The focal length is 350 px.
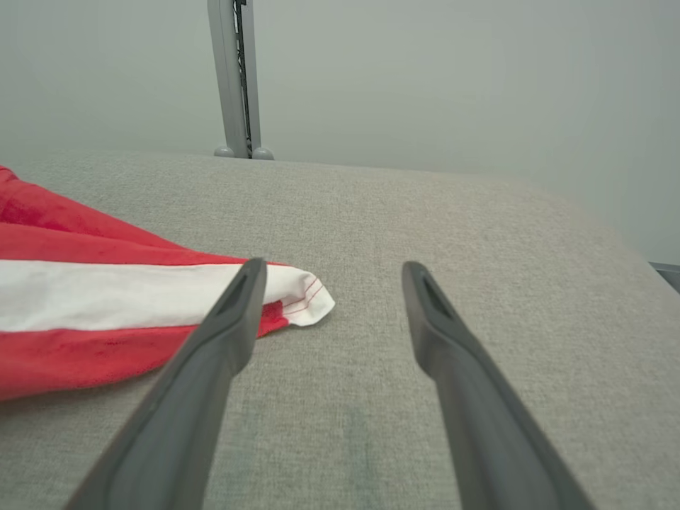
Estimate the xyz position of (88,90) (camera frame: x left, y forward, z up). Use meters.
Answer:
(0.433, 0.574, 0.284)

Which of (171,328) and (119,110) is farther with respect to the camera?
(119,110)

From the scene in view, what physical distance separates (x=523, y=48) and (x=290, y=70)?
0.367 m

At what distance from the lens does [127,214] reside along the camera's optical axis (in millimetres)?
253

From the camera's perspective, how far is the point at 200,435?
0.064m

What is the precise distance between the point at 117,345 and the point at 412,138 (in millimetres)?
580

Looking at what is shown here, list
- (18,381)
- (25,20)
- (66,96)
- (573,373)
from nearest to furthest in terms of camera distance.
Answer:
(18,381) < (573,373) < (25,20) < (66,96)

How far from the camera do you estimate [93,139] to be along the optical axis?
628 mm

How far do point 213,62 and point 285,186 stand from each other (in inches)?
14.85

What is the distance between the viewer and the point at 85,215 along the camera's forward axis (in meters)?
0.180

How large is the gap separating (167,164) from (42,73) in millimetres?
455

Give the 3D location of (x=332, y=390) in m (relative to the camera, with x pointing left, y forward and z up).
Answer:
(0.004, 0.163, -0.064)

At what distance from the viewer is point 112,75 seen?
22.03 inches

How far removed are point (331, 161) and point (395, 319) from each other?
509 mm

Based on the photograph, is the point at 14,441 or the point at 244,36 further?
the point at 244,36

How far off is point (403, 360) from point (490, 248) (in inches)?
5.10

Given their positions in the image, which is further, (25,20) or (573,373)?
(25,20)

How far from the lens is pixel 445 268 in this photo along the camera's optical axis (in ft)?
0.778

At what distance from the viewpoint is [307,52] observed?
1.774ft

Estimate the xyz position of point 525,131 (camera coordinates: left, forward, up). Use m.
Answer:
(-0.327, 0.605, 0.219)

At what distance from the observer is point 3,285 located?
14.4 centimetres

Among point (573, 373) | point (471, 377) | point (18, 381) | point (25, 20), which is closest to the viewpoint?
point (471, 377)

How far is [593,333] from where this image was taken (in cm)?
20.7
